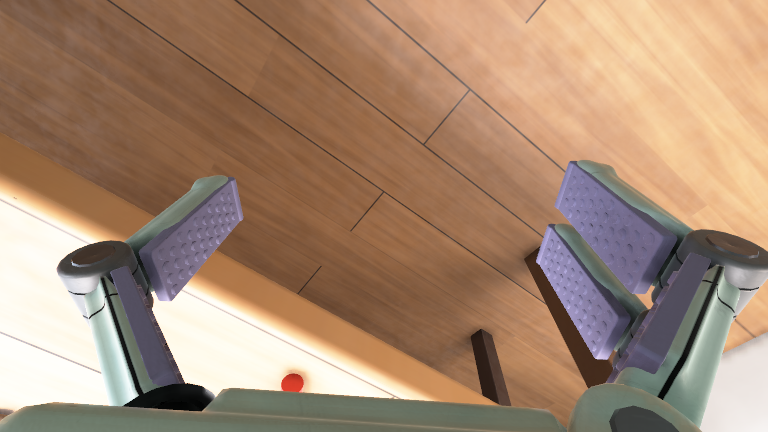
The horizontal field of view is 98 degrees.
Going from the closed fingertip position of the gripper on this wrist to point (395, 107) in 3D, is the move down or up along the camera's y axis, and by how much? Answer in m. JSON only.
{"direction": "up", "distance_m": 0.277}

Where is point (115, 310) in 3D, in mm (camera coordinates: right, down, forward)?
(-56, 20, 69)

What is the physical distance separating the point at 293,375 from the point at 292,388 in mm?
10

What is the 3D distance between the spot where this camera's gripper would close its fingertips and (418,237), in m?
0.948

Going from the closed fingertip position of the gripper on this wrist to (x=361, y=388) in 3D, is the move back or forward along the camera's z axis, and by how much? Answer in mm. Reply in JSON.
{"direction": "forward", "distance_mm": 126}

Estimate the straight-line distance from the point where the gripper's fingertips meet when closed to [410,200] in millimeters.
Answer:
879

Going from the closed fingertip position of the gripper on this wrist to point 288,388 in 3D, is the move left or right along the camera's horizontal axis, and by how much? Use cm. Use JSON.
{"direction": "left", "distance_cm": 7.2}

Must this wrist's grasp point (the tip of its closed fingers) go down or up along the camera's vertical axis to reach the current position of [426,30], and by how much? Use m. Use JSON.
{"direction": "up", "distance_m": 0.426}

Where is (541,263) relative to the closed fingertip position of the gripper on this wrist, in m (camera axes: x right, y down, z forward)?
(0.060, 0.023, 0.005)

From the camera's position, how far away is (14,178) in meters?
0.189

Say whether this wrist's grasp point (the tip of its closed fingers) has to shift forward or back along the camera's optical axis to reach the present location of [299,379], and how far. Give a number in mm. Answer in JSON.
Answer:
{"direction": "forward", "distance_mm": 118}

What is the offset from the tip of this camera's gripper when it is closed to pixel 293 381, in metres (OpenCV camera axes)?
(-0.070, 0.125, 0.116)

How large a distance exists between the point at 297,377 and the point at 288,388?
1.0cm

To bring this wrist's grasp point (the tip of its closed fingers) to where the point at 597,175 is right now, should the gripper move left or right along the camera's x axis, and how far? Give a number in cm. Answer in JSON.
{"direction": "right", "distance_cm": 6.3}

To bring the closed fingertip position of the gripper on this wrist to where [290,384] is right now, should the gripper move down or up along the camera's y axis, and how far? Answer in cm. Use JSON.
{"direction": "down", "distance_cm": 12.6}

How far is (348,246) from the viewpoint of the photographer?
110.3cm

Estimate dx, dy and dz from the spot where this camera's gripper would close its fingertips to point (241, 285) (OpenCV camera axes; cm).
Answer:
(-10.2, 5.2, 10.1)

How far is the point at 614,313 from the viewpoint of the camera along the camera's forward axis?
0.092 m

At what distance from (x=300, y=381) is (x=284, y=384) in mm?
11

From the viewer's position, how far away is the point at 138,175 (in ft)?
3.317
